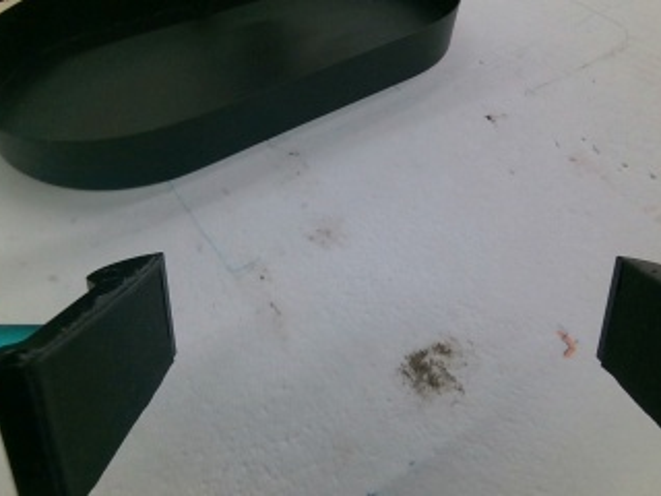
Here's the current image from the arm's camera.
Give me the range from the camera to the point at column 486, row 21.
~12.8 in

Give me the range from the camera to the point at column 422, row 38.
~10.0 in

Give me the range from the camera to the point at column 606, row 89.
~10.8 in

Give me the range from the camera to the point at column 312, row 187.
~8.3 in

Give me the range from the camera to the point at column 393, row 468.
~5.4 in

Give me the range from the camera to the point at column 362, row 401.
~5.9 in

